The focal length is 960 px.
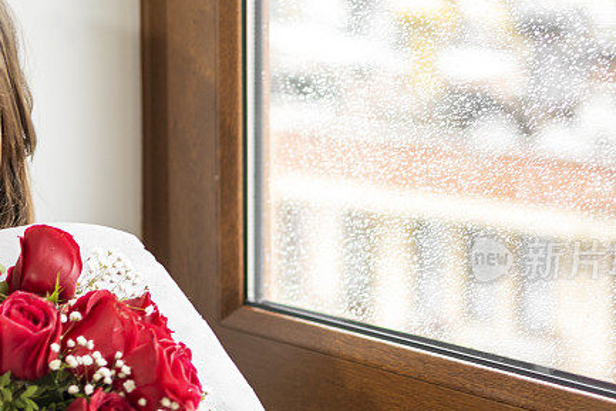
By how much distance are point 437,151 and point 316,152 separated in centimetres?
16

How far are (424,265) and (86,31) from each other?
52 centimetres

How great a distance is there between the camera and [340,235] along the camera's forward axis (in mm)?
1160

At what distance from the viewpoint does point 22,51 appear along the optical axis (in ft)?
3.80

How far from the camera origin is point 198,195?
1251 millimetres

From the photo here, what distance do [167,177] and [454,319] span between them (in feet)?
1.48

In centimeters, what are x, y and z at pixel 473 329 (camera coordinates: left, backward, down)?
(-18, -106, 13)

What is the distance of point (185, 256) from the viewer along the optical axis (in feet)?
4.19

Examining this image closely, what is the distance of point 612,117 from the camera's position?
37.5 inches

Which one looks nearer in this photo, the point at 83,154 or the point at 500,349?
the point at 500,349

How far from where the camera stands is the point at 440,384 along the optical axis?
3.46 ft

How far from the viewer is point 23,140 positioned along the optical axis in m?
0.97

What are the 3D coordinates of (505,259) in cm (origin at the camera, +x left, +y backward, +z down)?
(-21, -103, 6)

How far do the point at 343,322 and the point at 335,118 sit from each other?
9.5 inches

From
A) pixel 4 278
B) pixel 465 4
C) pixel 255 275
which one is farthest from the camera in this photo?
pixel 255 275

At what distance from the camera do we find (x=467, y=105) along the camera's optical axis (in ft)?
3.43

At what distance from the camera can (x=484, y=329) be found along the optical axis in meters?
1.05

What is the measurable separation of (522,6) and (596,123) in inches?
5.5

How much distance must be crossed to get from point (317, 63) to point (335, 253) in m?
0.23

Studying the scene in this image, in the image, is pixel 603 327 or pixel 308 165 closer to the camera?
pixel 603 327

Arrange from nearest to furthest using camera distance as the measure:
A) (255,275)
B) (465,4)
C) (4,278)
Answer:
(4,278), (465,4), (255,275)

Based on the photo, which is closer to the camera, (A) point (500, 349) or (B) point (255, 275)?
(A) point (500, 349)

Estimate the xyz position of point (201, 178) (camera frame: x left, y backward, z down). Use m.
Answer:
(0.14, -1.24, -0.04)
